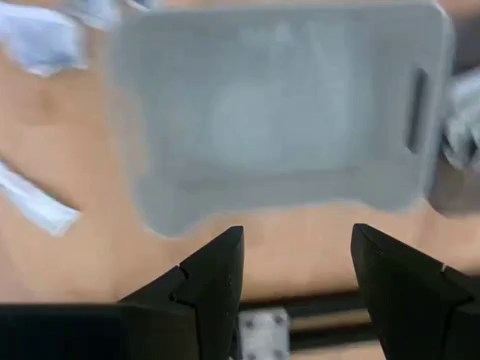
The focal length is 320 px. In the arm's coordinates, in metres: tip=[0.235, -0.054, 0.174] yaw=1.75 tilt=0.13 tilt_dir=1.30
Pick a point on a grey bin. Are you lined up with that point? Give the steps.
Grey bin: pixel (278, 101)
Where the gripper would land: (253, 120)
Offset right in the image ~ 0.021 m
Offset up in the image ~ 0.015 m
Image right, in the arm's axes = (cos(yaw), sin(yaw)) = (cos(1.75), sin(1.75)) = (-0.178, 0.984)
Image up, in the arm's axes = (-sin(yaw), cos(yaw)) = (-0.984, -0.178)
Move = offset right * image right + offset up * image up = 0.021 * (-0.178, 0.984) + 0.015 * (-0.984, -0.178) = (-0.018, 0.018) m
Goal = tip + move = (0.235, -0.054) + (-0.018, 0.018) = (0.217, -0.036) m
Distance to move = sqrt((-0.018)**2 + 0.018**2) = 0.025 m
Lined up (within 0.02 m)? 0.025 >= 0.02, so no
